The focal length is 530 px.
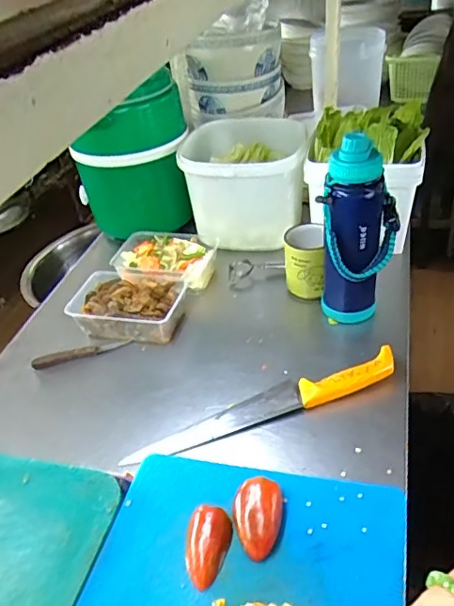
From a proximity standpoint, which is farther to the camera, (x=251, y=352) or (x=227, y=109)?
(x=227, y=109)

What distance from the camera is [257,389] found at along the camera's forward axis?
0.706m

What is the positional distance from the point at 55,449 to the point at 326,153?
59.3cm

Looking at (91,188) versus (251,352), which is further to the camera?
(91,188)

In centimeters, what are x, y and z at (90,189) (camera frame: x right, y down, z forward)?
(-25.2, -20.8, 101.0)

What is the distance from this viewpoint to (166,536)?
0.537 metres

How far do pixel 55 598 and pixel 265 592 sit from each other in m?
0.201

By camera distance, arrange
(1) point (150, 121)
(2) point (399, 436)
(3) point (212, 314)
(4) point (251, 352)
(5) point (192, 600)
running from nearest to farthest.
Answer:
(5) point (192, 600)
(2) point (399, 436)
(4) point (251, 352)
(3) point (212, 314)
(1) point (150, 121)

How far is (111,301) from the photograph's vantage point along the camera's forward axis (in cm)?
82.4

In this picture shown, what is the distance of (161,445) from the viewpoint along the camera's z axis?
663 millimetres

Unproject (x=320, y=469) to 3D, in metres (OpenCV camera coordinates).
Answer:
(0.110, 0.194, 0.603)

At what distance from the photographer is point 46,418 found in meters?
0.723

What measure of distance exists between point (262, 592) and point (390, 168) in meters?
0.629

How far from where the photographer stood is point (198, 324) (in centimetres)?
85.3

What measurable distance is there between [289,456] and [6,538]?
0.320 m

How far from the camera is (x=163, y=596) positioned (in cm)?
49.3

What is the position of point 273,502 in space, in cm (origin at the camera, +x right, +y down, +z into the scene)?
(4.8, 20.6, 53.3)

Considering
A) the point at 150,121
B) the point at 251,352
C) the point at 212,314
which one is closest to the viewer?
the point at 251,352

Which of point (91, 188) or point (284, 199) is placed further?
point (91, 188)

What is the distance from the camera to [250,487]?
0.539 metres

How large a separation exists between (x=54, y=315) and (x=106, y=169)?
0.911ft

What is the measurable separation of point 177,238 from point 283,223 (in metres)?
0.187

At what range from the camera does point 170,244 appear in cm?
92.6
